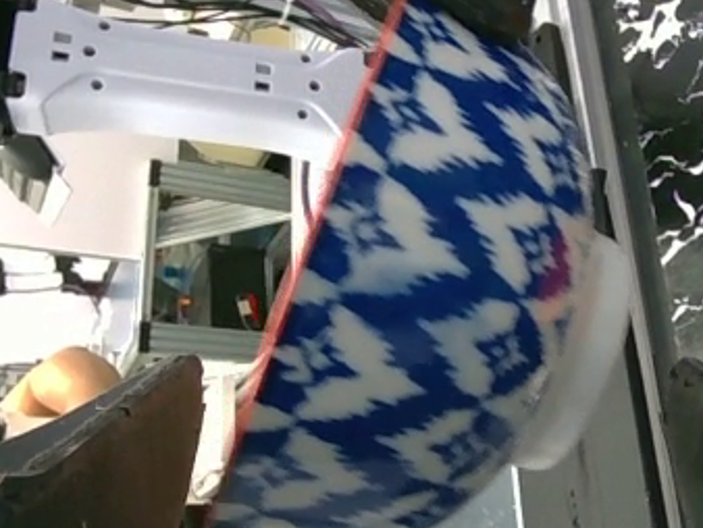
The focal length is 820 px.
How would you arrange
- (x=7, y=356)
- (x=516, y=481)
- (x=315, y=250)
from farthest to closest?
(x=7, y=356) > (x=516, y=481) > (x=315, y=250)

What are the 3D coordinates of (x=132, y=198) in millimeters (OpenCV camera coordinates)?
(-645, -195, 2499)

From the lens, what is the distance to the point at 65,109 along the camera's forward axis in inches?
17.34

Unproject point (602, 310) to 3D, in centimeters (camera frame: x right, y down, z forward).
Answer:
(4.1, 0.8, 13.0)

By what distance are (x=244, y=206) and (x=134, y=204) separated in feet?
1.08

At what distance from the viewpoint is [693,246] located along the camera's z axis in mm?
431

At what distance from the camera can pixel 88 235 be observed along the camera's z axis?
2419 millimetres

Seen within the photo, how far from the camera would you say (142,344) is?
7.861ft

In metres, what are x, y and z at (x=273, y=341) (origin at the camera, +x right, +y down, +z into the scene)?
(-0.009, 0.010, 0.103)

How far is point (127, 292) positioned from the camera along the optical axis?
2868mm

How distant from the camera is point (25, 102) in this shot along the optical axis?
0.43 m

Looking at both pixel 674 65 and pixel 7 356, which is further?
pixel 7 356

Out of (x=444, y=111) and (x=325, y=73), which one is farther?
(x=325, y=73)

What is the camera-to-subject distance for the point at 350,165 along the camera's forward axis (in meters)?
0.10

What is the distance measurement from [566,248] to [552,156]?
0.01m

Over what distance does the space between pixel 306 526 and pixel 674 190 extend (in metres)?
0.39

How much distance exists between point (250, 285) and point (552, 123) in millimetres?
2583

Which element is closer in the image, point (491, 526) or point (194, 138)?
point (194, 138)

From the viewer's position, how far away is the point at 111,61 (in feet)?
1.45

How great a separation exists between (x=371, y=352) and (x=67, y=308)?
132.11 inches

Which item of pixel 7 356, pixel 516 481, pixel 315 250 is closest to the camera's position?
pixel 315 250

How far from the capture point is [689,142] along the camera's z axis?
0.44 m

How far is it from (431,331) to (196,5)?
785 millimetres
